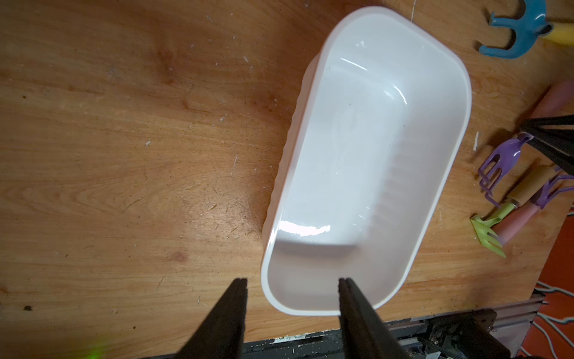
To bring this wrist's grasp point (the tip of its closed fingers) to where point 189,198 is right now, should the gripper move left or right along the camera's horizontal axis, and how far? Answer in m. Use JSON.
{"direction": "left", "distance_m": 0.097}

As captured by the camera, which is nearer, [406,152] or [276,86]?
[276,86]

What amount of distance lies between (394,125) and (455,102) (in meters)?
0.061

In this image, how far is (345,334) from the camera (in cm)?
6.8

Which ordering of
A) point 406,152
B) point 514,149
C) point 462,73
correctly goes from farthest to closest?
point 514,149
point 406,152
point 462,73

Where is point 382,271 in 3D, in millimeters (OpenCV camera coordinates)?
(104, 102, 224)

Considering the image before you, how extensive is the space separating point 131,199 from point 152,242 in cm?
4.3

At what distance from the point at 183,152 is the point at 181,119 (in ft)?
0.091

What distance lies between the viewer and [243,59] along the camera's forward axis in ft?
0.591

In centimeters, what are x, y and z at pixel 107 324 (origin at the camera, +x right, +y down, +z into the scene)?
(-18.0, 14.0, 19.8)

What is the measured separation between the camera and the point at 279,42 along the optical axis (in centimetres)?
18.5

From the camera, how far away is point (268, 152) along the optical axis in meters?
0.205

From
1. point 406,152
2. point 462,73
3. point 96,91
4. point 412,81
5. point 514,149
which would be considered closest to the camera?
point 96,91

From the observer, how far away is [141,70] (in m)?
0.161

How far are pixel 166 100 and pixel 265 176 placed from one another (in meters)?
0.107

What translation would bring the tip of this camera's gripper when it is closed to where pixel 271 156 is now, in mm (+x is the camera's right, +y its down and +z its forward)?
(-18, -67, 112)

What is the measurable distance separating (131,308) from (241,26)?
0.902 ft

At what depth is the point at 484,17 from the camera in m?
0.249

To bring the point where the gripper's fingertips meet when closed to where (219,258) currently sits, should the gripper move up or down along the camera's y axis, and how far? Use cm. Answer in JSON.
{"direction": "down", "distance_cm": 3.5}

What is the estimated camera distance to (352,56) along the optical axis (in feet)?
0.638

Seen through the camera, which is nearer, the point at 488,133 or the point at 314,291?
the point at 314,291

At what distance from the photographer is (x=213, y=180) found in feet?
0.645

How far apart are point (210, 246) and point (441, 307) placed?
1.412ft

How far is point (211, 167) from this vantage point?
0.193 meters

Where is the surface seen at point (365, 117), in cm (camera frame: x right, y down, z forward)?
(8.5, -5.9, 22.7)

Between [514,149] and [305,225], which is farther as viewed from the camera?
[514,149]

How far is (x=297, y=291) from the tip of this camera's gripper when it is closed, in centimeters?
11.4
